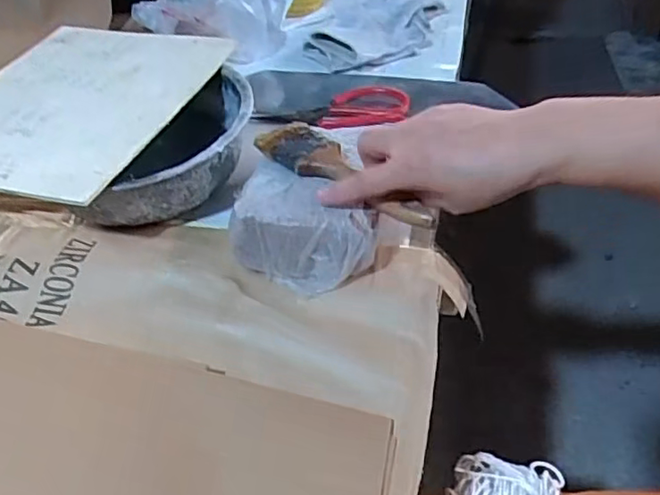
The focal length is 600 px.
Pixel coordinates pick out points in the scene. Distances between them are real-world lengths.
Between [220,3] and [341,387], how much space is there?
53.8cm

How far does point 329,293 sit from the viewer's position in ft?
1.53

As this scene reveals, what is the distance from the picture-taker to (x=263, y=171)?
50.1 centimetres

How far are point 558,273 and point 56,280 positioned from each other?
112.1 cm

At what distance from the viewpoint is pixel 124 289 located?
0.49 m

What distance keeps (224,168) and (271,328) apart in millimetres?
175

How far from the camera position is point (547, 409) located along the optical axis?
1.16 metres

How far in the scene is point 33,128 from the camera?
21.22 inches

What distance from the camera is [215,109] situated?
0.62m

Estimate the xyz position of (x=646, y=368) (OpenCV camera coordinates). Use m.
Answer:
(0.598, 0.229, 1.166)

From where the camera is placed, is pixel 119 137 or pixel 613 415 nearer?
pixel 119 137

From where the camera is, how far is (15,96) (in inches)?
22.92

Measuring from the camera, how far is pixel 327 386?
414 mm

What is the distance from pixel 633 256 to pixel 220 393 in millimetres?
1178

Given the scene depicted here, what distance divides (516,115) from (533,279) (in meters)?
1.01

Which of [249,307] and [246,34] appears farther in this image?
[246,34]

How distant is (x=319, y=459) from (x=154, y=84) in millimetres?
392

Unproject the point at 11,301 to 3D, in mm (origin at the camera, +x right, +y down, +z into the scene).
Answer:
(-268, 46, 490)

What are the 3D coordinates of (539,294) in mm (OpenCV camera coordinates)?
(463, 104, 1348)

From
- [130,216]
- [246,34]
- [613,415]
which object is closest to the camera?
[130,216]

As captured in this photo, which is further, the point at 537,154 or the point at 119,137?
the point at 119,137

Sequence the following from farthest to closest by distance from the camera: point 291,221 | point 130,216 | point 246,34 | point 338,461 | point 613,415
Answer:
1. point 613,415
2. point 246,34
3. point 130,216
4. point 291,221
5. point 338,461

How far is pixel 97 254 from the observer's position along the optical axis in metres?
0.51
